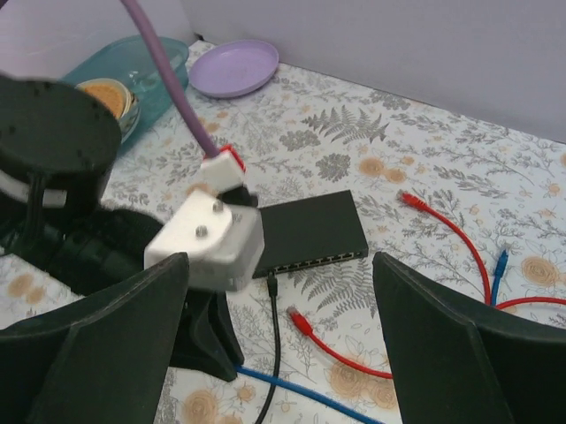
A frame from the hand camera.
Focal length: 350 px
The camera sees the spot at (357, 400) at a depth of 37 cm.
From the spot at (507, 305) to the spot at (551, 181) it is 21 cm.
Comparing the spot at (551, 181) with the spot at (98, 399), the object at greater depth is the spot at (551, 181).
